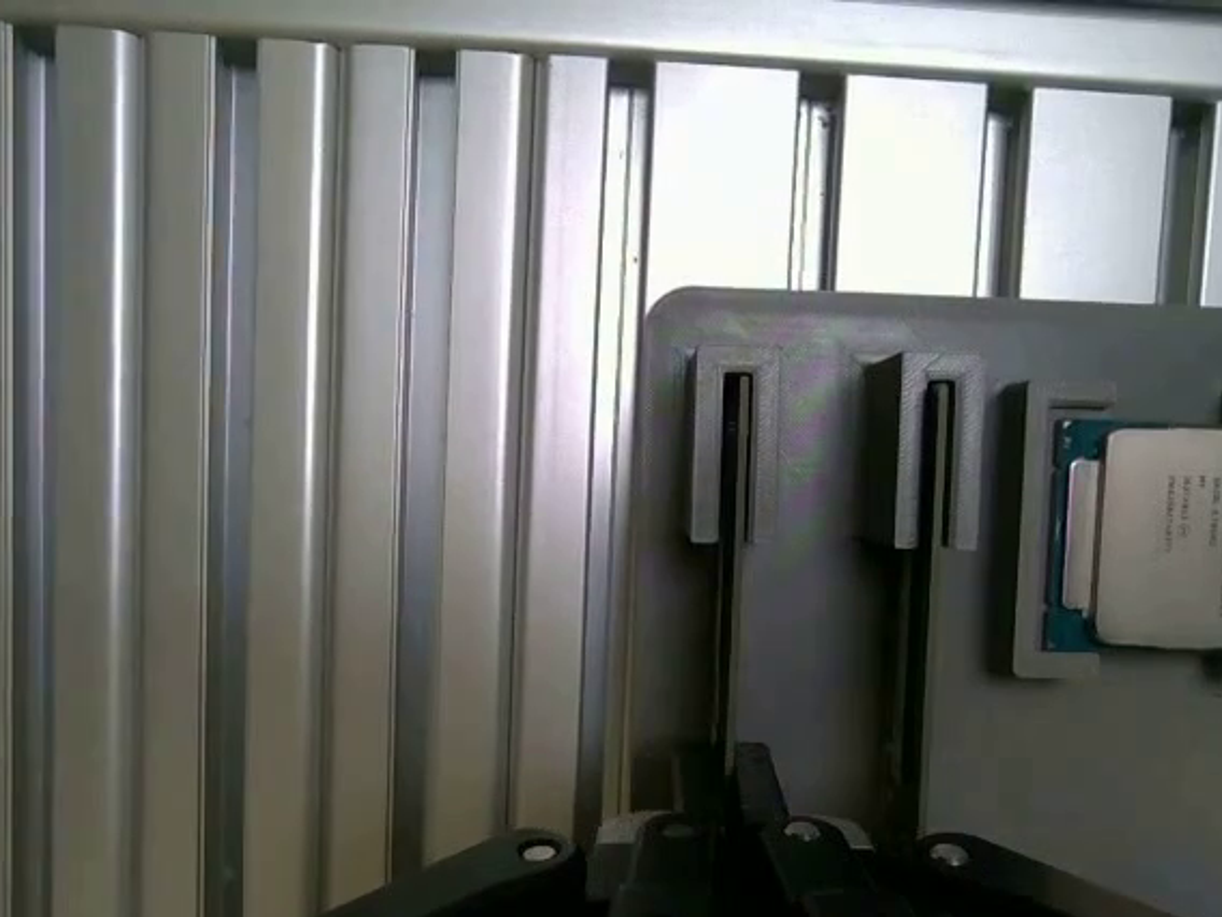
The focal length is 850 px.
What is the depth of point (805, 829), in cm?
11.4
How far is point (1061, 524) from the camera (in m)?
0.161
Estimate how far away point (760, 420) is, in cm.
14.9
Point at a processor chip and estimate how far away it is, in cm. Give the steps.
Location: (1192, 560)
Edges: (1185, 647), (1202, 428)
Size in pixels = sqrt((1202 - 1185)**2 + (647 - 428)**2) = 220 px
True size ~ 4.2 cm
Distance = focal length * true size / size in pixels = 850 * 4.2 / 220 = 16.2 cm
